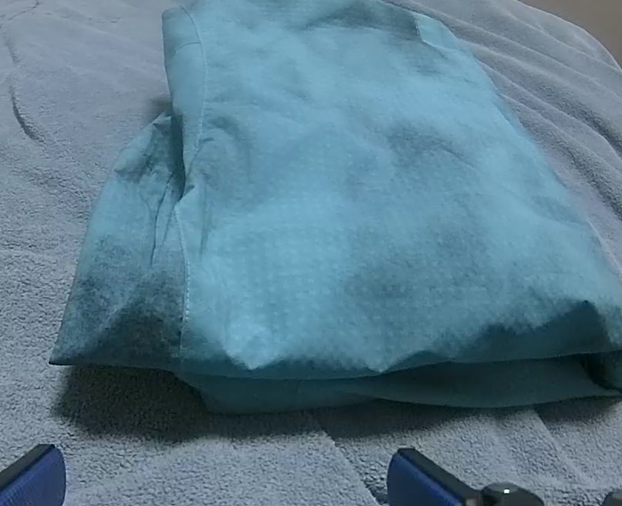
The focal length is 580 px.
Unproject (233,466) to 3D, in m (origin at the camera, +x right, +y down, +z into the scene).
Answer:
(-0.029, 0.082, 0.210)

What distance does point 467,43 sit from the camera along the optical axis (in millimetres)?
723

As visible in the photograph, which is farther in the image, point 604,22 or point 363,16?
point 604,22

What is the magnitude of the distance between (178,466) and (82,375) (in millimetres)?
61

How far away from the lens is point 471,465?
0.238m

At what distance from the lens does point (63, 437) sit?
7.92 inches

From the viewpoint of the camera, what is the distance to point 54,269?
0.918 ft

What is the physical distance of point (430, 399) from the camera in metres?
0.255

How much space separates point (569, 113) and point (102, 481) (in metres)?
0.552

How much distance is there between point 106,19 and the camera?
61.9 cm

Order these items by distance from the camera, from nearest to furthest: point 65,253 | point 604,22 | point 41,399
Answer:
point 41,399 < point 65,253 < point 604,22

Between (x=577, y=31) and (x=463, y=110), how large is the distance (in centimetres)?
61.5

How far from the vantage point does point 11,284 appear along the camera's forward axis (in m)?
0.263

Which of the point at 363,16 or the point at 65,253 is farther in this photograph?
the point at 363,16

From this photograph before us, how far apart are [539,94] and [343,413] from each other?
48.4cm

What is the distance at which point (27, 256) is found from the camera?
283 mm

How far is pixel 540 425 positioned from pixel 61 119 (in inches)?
14.90

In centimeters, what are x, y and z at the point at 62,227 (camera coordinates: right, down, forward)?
(-14.0, -1.7, 30.9)

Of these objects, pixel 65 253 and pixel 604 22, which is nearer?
pixel 65 253

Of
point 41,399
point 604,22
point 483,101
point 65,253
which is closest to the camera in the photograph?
point 41,399

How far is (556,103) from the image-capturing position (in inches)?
22.38

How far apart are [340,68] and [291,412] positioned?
0.849 feet

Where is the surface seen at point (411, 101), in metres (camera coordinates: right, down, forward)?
(0.068, -0.101, 0.375)
